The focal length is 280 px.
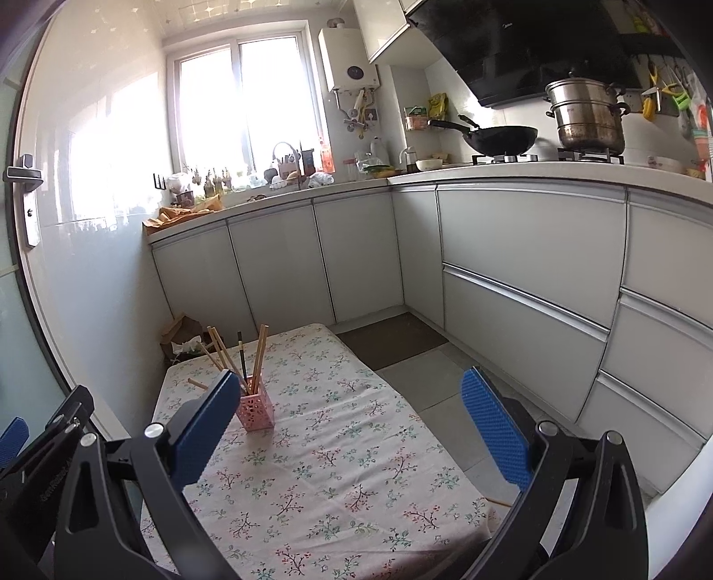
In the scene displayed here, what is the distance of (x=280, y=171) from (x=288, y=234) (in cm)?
64.4

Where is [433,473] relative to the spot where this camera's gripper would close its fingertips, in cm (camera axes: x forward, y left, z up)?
(23.5, -13.2, -25.2)

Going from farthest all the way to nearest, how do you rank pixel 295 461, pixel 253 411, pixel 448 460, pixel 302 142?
pixel 302 142
pixel 253 411
pixel 295 461
pixel 448 460

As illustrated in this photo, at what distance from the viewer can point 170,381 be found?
2.296 ft

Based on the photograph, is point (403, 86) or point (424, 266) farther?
point (403, 86)

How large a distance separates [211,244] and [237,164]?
81.9 cm

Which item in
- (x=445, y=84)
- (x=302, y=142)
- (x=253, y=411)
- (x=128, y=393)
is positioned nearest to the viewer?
(x=253, y=411)

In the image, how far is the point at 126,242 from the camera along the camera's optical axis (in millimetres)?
779

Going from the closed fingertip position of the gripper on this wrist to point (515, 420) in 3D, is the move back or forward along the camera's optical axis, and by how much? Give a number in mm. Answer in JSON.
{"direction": "back", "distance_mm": 54}

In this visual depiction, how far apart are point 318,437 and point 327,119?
1821 mm

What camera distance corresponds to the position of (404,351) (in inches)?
49.25

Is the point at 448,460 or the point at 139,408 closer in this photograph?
the point at 448,460

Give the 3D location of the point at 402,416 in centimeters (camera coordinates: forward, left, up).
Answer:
(50.6, -10.2, -24.0)

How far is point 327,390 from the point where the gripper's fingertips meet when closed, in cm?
53.6

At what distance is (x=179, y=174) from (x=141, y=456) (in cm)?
186.5

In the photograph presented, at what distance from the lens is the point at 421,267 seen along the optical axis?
4.105 ft

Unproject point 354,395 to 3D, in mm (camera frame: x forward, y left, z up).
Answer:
(599, -7, -226)

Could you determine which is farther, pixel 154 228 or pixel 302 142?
pixel 302 142

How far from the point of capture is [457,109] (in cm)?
127.8

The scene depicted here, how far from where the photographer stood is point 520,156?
82.8 cm

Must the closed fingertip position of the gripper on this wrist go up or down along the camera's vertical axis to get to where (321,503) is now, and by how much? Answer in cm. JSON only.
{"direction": "down", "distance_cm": 29.5}

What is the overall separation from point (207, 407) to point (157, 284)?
4.176 feet

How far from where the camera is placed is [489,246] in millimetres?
788

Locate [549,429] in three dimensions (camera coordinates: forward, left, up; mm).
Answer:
(63, -63, -43)

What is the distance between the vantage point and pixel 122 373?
0.59 m

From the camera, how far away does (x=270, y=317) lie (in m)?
1.30

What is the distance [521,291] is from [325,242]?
2.900 feet
